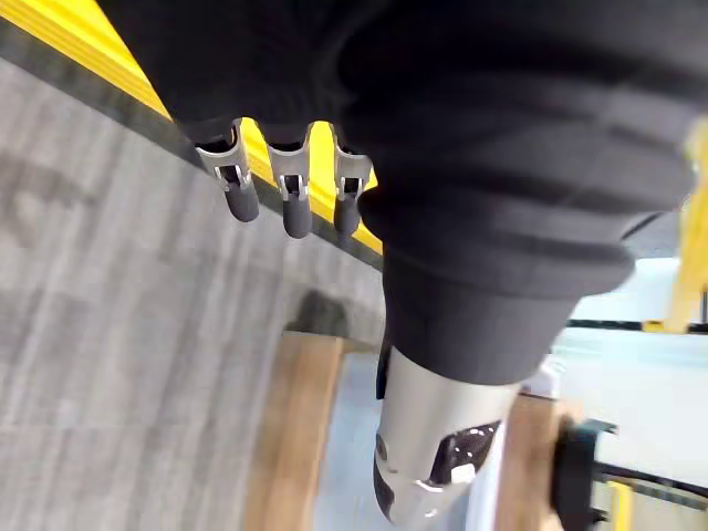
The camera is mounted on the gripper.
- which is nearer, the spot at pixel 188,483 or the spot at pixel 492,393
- The spot at pixel 492,393
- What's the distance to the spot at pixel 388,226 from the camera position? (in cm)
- 6.0 cm
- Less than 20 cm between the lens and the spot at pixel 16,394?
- No
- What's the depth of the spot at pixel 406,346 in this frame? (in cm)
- 7.1 cm
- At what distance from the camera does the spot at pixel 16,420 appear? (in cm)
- 44.0 cm
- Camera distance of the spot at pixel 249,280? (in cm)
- 70.0 cm
